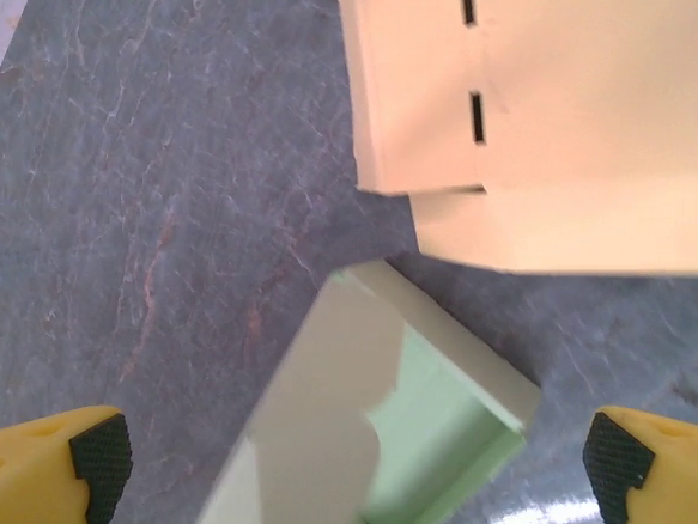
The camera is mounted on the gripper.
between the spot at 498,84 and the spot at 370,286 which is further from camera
The spot at 370,286
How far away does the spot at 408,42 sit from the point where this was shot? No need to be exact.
19 centimeters
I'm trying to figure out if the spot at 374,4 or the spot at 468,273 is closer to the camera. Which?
The spot at 374,4
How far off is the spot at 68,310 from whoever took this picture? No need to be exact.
45 centimeters
